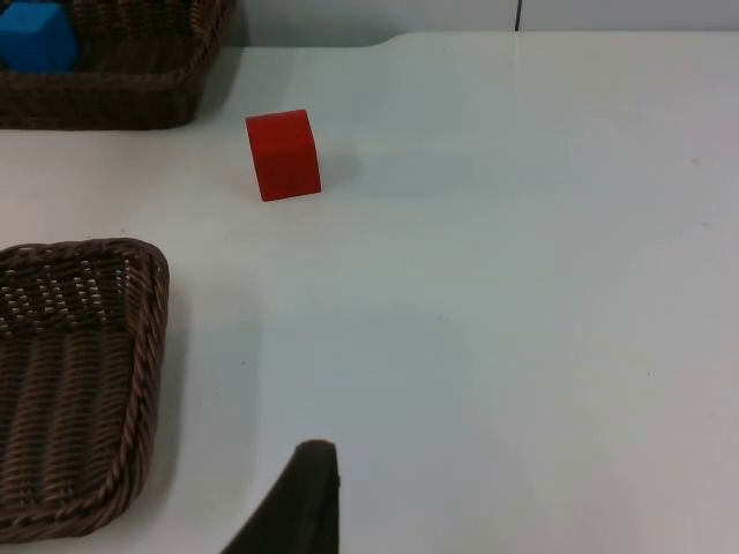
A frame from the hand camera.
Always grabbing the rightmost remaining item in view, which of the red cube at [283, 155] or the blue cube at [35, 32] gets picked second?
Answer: The blue cube.
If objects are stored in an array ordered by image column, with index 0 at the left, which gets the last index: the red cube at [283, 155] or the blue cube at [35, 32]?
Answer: The red cube.
